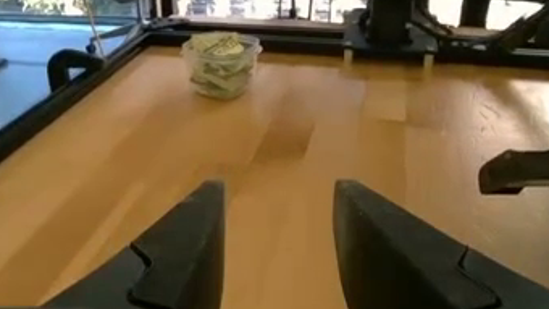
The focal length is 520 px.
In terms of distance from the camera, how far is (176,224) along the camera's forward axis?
0.270ft

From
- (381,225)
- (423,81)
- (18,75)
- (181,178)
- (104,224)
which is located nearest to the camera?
(381,225)

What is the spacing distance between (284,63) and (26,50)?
2.96 meters

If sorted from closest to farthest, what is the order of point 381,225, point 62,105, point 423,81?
1. point 381,225
2. point 62,105
3. point 423,81

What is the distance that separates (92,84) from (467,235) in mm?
476

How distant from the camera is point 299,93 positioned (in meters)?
0.66

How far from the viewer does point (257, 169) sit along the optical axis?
0.51 meters

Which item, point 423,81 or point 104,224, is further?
point 423,81

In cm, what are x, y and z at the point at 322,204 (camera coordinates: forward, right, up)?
(46.2, 4.0, -4.2)

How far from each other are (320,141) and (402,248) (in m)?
0.48

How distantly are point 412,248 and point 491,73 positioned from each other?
2.323 feet

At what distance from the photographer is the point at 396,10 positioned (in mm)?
724

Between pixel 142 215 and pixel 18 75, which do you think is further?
pixel 18 75

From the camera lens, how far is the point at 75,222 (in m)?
0.43

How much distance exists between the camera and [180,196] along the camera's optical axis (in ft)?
1.54

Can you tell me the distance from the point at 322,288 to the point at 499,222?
0.17 m

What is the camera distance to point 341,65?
74.3 cm

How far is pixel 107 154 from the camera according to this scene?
1.733ft

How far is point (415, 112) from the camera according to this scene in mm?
615

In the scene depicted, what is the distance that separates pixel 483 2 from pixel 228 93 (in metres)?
0.65

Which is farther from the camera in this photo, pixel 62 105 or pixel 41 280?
pixel 62 105

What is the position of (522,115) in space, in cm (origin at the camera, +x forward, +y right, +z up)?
(61.1, 27.4, 4.5)

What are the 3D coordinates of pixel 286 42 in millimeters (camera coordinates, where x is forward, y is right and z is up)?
(778, 17, 167)
